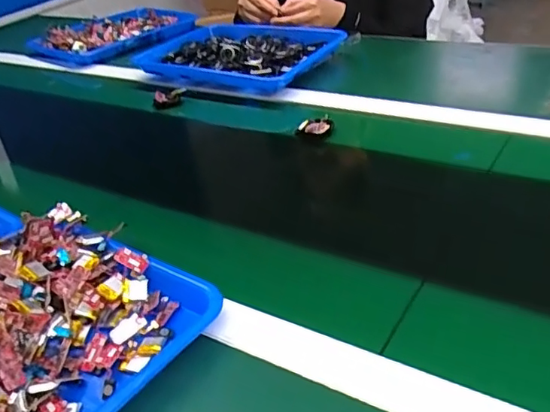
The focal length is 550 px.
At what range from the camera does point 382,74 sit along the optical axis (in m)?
0.96

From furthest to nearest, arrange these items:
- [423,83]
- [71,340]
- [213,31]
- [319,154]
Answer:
[319,154] > [213,31] > [423,83] > [71,340]

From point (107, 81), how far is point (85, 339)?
2.301 ft

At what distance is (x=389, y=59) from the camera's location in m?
0.98

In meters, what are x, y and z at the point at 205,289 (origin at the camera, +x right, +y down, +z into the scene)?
(-0.058, 0.069, 0.458)

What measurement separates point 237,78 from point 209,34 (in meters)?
0.22

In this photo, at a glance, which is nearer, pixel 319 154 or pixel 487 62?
pixel 487 62

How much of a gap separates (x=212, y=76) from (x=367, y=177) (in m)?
0.50

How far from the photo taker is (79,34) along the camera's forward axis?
116.4 centimetres

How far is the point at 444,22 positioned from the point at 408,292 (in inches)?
42.37

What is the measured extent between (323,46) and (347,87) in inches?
3.17

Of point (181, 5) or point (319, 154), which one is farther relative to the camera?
point (181, 5)

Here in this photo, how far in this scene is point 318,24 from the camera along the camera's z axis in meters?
0.99

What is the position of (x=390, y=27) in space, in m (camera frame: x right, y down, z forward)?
(0.235, -0.365, 1.113)

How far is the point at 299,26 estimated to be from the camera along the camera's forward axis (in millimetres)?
990

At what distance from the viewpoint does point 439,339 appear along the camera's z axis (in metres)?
0.83

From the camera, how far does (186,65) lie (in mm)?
940

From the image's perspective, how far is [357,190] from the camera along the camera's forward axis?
4.215ft

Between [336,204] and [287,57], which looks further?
[336,204]

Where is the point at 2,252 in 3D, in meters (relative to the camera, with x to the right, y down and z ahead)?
(-0.256, 0.044, 0.532)

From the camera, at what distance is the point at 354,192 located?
1.29 metres

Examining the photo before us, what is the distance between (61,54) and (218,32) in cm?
31.7

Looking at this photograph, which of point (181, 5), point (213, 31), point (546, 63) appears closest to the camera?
point (546, 63)
